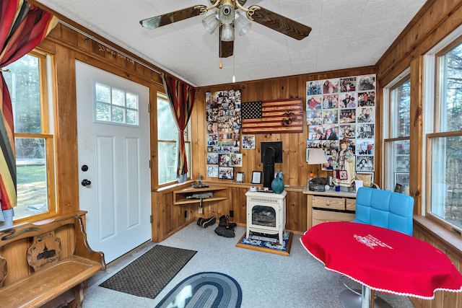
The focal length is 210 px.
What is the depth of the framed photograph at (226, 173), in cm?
381.6
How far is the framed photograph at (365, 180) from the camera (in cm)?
293.4
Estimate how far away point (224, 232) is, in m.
3.229
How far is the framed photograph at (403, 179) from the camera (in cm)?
241.2
